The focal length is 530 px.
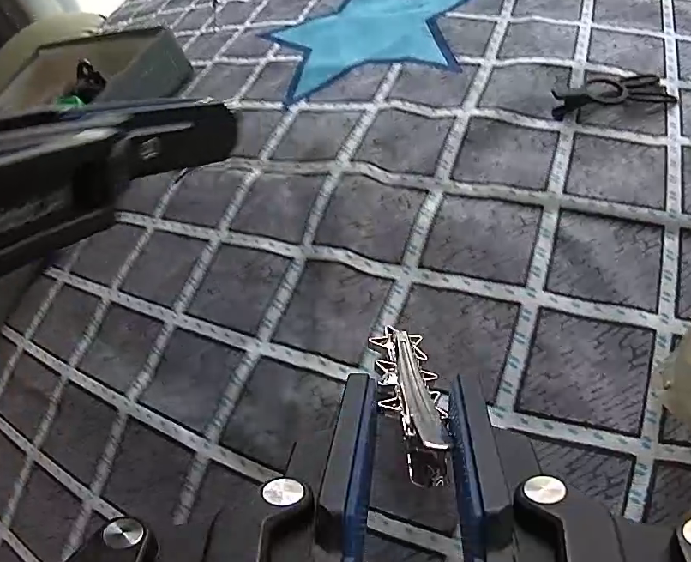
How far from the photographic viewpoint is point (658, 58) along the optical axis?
19.1cm

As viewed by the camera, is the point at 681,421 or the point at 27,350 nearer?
the point at 681,421

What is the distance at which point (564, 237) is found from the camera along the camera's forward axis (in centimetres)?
16.3

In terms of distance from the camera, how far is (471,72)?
0.220m

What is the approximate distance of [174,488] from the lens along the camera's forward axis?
16.0cm

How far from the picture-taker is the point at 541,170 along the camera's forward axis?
0.589ft

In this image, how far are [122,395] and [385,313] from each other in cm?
10.6

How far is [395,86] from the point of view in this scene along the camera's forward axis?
22.9 centimetres

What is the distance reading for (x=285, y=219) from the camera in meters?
0.206

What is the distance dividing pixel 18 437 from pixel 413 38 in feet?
0.880

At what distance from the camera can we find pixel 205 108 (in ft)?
0.483

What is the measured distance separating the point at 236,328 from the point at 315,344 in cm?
3.3

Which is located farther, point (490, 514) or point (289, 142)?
point (289, 142)

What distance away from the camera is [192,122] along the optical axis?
0.463 feet

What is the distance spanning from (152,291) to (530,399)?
0.500 ft

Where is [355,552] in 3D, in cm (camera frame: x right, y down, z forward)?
(0.1, 4.0, 7.1)

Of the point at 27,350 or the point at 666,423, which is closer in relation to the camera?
the point at 666,423

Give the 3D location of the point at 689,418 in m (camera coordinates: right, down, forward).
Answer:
(0.083, 0.035, 0.106)

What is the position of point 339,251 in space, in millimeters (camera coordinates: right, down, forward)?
(-2, -10, 189)

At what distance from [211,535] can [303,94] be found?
22.0 cm

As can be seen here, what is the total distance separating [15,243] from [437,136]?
0.550 feet

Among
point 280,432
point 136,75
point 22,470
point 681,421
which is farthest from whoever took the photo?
point 136,75

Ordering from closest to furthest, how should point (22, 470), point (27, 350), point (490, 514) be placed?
point (490, 514)
point (22, 470)
point (27, 350)
